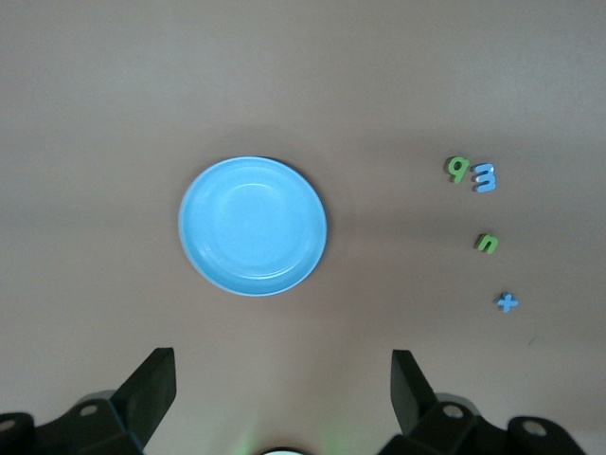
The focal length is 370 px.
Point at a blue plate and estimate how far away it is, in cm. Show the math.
Location: (251, 215)
Opposite edges: (179, 226), (326, 226)
Size in the image = 326 - 179 = 147 px
True size: about 19.9 cm
Distance = focal length * true size / size in the image = 370 * 19.9 / 147 = 50.1 cm
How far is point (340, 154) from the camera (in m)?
0.489
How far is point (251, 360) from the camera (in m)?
0.594
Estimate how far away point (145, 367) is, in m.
0.131
